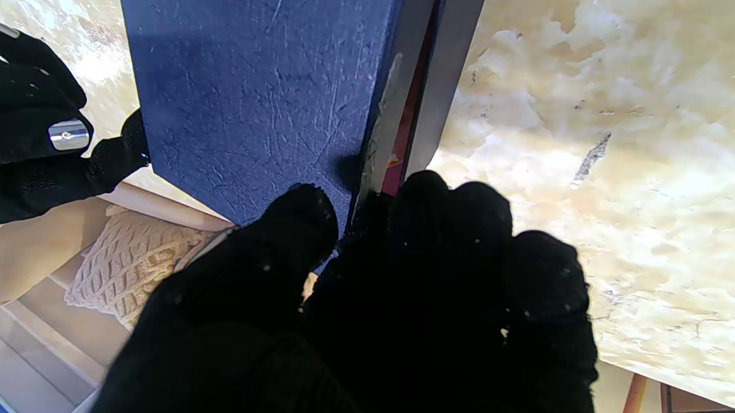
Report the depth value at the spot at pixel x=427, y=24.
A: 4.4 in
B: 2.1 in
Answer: A
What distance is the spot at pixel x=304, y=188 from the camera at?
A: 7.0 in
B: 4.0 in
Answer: B
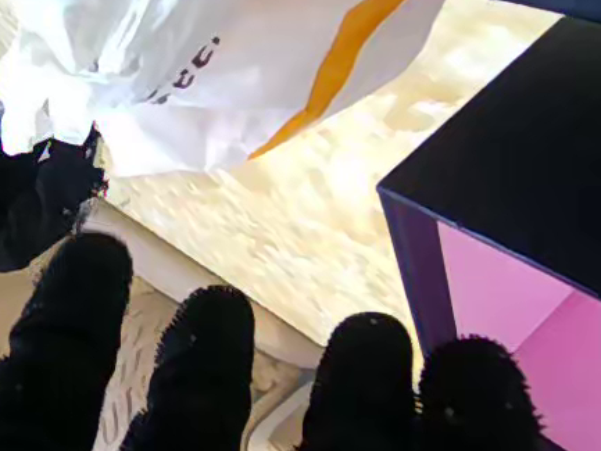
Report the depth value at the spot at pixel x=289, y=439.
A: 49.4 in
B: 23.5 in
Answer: B
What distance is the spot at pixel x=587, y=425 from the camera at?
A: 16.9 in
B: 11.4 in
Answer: B
